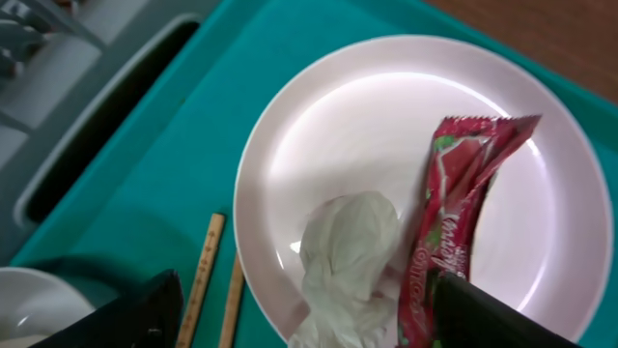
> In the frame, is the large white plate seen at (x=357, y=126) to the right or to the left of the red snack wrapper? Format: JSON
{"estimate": "left"}
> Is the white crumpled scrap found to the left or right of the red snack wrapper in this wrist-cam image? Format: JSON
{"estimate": "left"}
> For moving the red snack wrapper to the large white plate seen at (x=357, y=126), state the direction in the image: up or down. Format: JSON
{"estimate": "up"}
